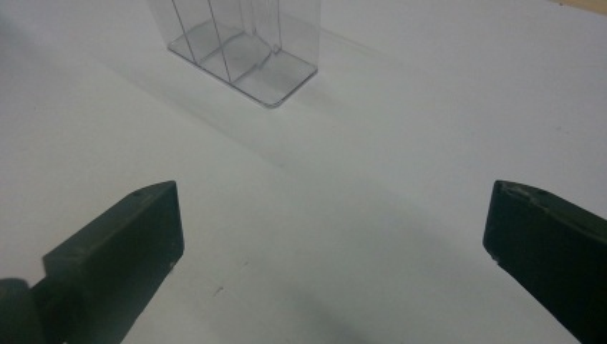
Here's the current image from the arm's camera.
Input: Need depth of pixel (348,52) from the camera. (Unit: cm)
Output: ~26.3 cm
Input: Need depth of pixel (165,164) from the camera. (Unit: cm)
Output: ~20.1 cm
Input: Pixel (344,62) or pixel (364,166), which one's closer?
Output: Pixel (364,166)
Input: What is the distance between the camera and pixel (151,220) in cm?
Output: ~7.6 cm
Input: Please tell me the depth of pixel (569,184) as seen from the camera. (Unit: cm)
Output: ~18.9 cm
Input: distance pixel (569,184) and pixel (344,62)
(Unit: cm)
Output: ~17.5 cm
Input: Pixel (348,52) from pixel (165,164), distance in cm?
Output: ~17.1 cm
